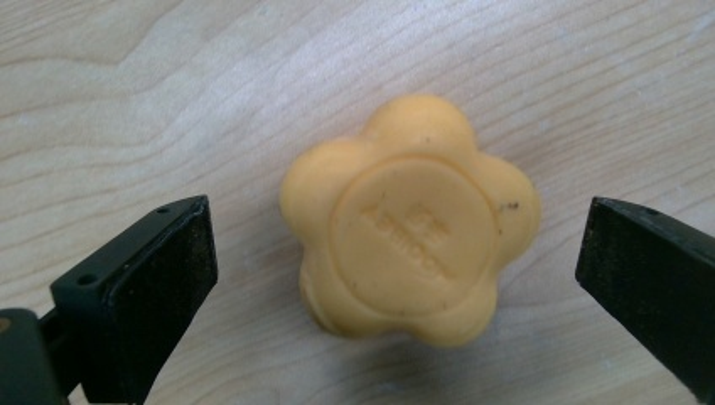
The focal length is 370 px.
16 cm: is the spot at (663,178) farther than that from the camera? Answer in JSON.
Answer:
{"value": false}
Need depth of the spot at (167,186) from the camera. [cm] Round it. Answer in JSON.
Answer:
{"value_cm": 12}
Give me the range from the camera to the spot at (338,102). [cm] Round it. Answer in JSON.
Answer:
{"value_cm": 11}
The spot at (639,100) — depth? [cm] Round it. Answer in JSON.
Answer:
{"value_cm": 11}
I want to know how far the spot at (663,178) is from the spot at (167,186). [cm] Round it. Answer in JSON.
Answer:
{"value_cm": 16}
Distance of the spot at (550,316) from the lens? [cm] Round it. Answer in JSON.
Answer:
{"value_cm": 12}
